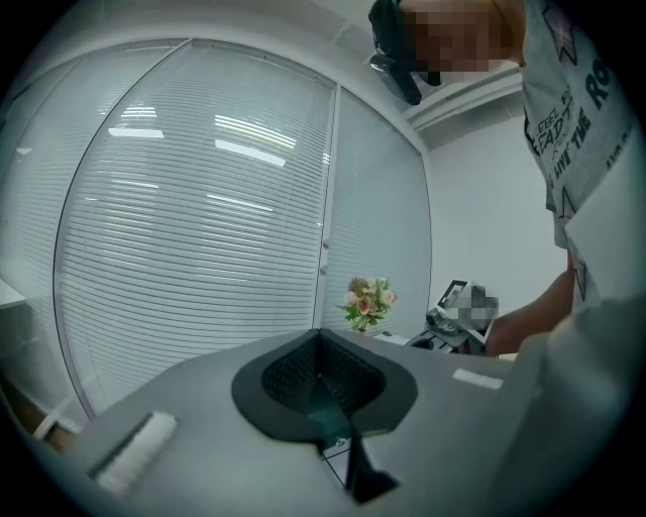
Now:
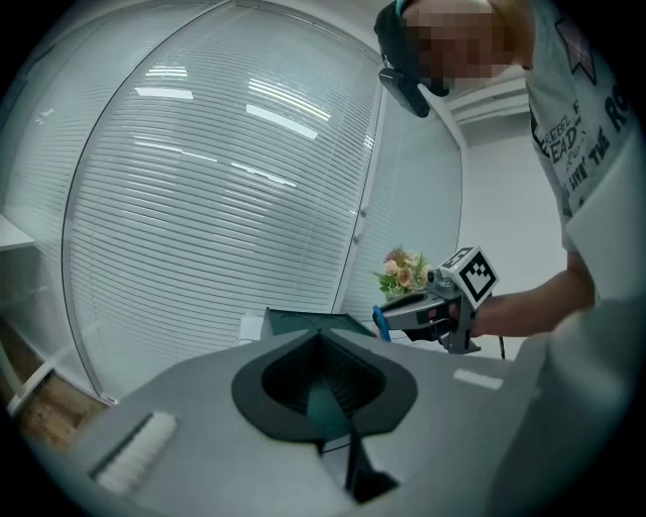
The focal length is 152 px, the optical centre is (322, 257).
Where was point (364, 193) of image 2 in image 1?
[325, 223]
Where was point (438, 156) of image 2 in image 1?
[398, 168]
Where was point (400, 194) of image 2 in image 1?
[362, 216]
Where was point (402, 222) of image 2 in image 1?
[368, 242]
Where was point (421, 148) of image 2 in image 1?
[379, 166]
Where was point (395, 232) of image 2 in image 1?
[362, 254]
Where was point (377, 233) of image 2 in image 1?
[343, 259]
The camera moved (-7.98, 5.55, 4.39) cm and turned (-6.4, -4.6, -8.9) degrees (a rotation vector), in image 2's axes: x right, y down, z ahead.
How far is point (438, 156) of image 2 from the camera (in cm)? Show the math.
Same point in image 1: (398, 168)
Lens distortion: too large to triangulate
Depth by eye ~ 83.4 cm
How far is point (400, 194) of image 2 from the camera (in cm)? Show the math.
Same point in image 1: (362, 216)
Lens distortion: too large to triangulate
Depth by eye ~ 67.5 cm
